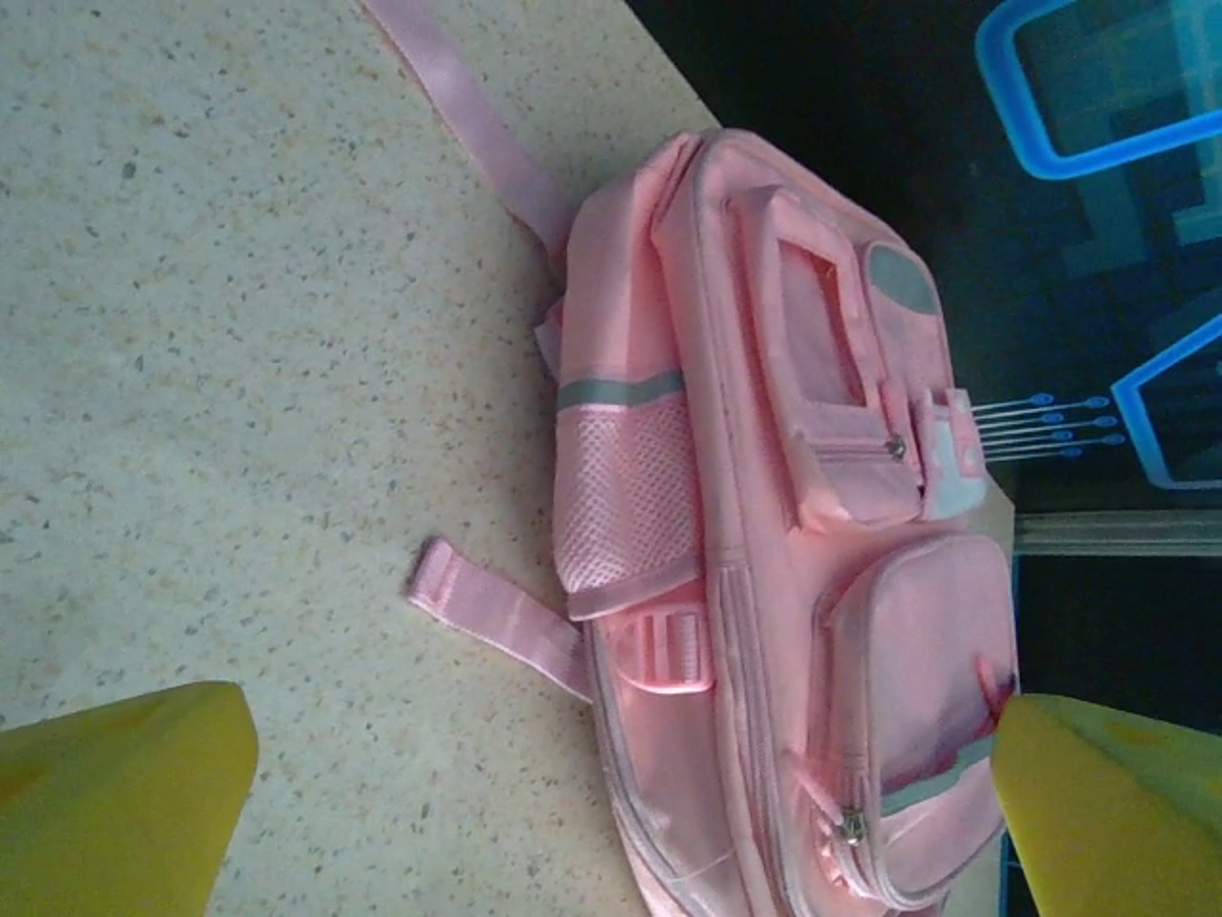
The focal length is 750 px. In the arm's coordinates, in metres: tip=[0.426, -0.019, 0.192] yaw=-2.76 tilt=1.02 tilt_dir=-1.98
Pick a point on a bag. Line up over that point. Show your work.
Bag: pixel (764, 535)
Going straight down, the gripper lands at: (147, 645)
Gap right in the picture ≈ 0.181 m
Gap up in the picture ≈ 0.038 m
Picture right, in the arm's axes = (cos(yaw), sin(yaw)) = (cos(-2.76), sin(-2.76)) = (-0.928, -0.372)
Picture up, in the arm's axes = (-sin(yaw), cos(yaw)) = (0.372, -0.928)
Move = gap right × picture right + gap up × picture up = 0.181 × (-0.928, -0.372) + 0.038 × (0.372, -0.928) = (-0.154, -0.103) m
Target = tip + move = (0.426, -0.019) + (-0.154, -0.103) = (0.272, -0.122) m
Length of the move = √((-0.154)² + (-0.103)²) = 0.185 m
Lined up before moving (within 0.02 m)? 0.185 ≥ 0.02, so no
